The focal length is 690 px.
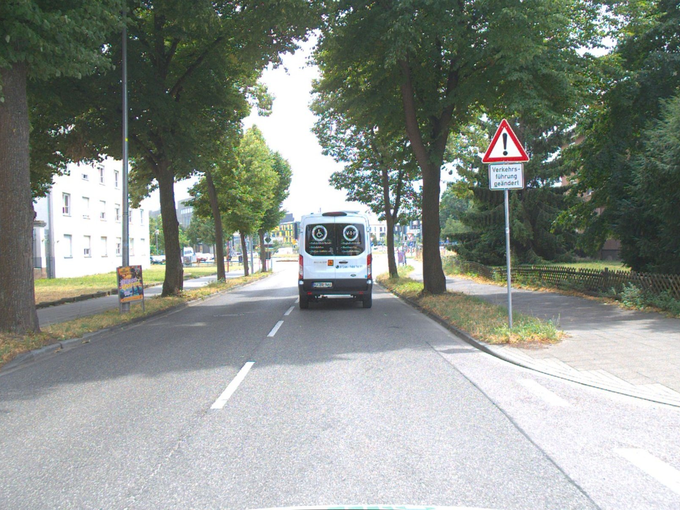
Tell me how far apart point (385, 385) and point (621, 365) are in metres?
3.27

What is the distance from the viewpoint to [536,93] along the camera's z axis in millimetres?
17511

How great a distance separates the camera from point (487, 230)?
145ft

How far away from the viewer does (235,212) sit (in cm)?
4181

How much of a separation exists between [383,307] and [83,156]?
34.0ft

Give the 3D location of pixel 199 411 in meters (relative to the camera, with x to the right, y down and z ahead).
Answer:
(-1.38, 1.46, 6.73)

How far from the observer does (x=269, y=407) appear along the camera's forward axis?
22.3 ft

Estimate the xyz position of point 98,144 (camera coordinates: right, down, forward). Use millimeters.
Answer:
(-7632, -3326, 21734)

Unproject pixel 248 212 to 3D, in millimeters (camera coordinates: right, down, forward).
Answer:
(-5583, -2484, 42140)

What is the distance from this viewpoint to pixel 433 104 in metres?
20.5

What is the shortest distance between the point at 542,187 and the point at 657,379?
35834 mm

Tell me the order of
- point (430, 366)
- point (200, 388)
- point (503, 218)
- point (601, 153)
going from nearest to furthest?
point (200, 388) < point (430, 366) < point (601, 153) < point (503, 218)

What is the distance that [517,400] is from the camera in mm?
7034

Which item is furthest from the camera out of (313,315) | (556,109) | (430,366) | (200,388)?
(556,109)

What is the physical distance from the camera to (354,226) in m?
17.7

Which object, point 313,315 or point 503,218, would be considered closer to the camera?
point 313,315

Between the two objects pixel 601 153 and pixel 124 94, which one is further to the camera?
pixel 601 153

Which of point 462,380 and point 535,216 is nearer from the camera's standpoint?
point 462,380

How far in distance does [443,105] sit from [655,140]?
6061 mm

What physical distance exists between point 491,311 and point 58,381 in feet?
31.7

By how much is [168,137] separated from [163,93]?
134cm

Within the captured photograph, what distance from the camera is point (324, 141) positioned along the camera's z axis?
33.5 m

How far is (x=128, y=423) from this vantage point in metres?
6.28
